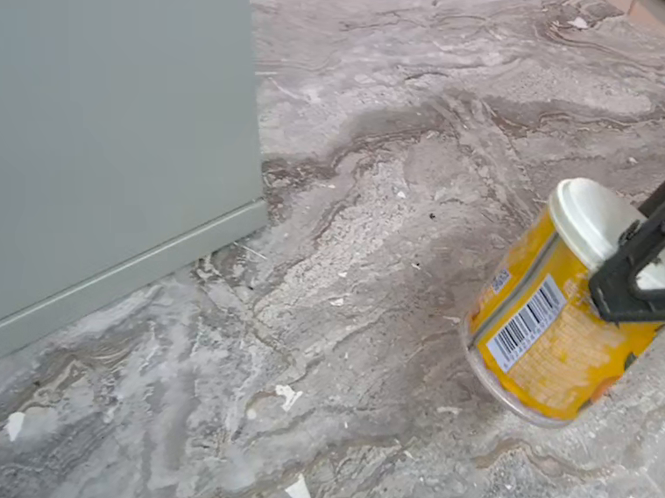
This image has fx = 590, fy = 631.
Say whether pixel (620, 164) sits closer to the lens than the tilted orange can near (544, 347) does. Nope.
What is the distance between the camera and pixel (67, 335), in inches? About 13.0in.
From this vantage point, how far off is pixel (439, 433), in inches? About 11.7in.
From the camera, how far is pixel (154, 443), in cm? About 29.6cm.
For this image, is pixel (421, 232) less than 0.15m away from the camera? Nope.
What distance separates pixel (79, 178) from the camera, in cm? About 28.5cm.
